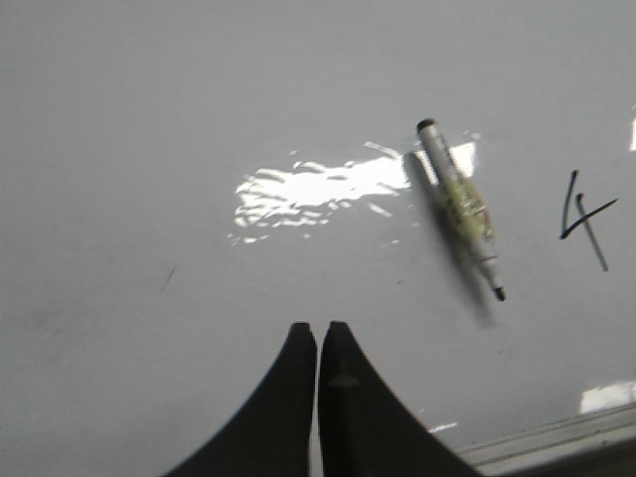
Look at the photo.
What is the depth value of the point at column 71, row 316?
It's roughly 25.7 centimetres from the lens.
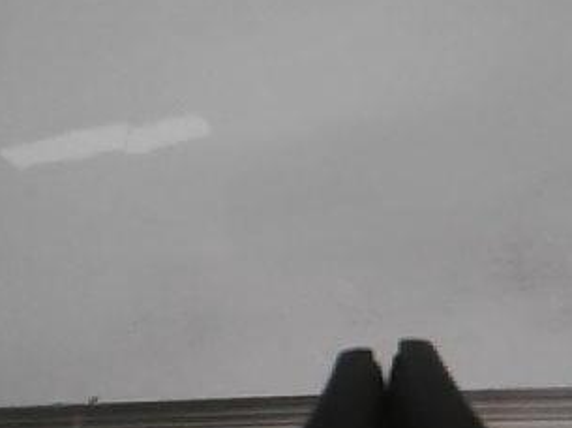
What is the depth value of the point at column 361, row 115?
It's roughly 23.9 centimetres from the lens.
